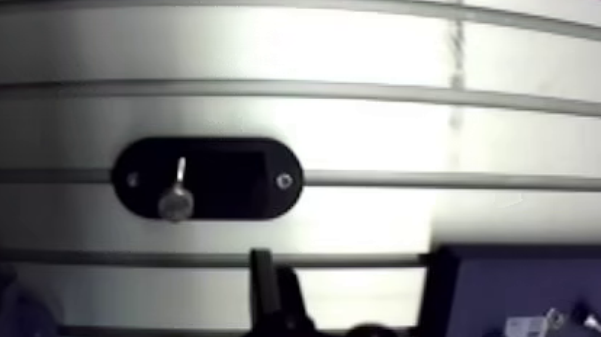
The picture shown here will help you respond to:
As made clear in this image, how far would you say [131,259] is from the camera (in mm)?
317

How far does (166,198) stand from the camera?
25.7cm

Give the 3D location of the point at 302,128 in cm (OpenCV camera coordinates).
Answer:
(0.1, -2.2, 31.1)

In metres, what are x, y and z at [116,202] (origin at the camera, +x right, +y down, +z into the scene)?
(-0.104, 0.019, 0.305)

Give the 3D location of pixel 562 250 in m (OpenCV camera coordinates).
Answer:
(0.174, 0.051, 0.335)

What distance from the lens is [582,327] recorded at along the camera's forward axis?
348 mm

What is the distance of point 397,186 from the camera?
1.068ft

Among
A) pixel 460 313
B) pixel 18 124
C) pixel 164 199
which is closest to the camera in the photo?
pixel 164 199

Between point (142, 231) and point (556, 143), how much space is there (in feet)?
0.86

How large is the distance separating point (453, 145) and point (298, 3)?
0.12 meters

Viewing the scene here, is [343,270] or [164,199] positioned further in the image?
[343,270]

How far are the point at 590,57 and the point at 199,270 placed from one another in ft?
0.93

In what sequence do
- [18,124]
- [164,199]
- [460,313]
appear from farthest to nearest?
[460,313]
[18,124]
[164,199]

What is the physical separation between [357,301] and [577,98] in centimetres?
19.4

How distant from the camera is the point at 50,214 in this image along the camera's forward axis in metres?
0.30

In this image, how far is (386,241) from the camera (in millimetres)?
330

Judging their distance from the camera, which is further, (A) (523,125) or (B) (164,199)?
(A) (523,125)

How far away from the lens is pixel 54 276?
308 millimetres

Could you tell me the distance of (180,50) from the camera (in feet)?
0.96

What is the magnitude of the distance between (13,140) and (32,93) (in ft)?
0.10

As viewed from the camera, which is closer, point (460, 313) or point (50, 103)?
point (50, 103)

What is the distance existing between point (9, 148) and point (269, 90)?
154mm

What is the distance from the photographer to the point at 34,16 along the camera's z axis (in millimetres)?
278
